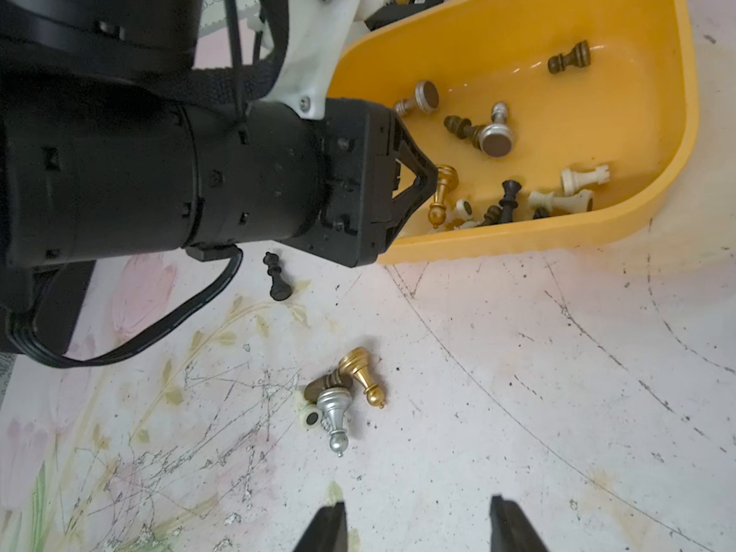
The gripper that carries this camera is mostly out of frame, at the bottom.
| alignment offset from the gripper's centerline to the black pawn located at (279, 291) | 0.116 m to the left and 0.084 m down |
